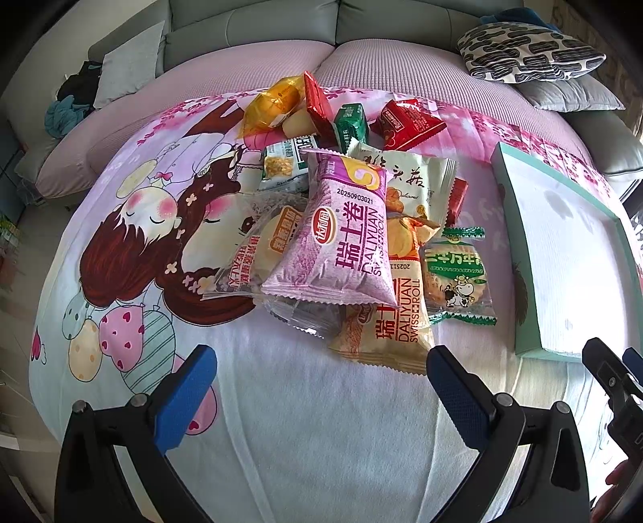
Tell me how far into the scene pixel <236, 187> sits, measured from the camera.
Answer:
22.0 cm
Verify: the orange bag at <273, 105> has smaller depth from the camera than pixel <436, 230>. (Y/N)
Answer:
N
Locate a green-edged cracker pack and estimate the distance from the camera (centimetres).
Answer:
<458, 277>, 14.8 cm
Order pixel <146, 213> and pixel <190, 464> by distance to the camera: which is closest?
Answer:
Pixel <190, 464>
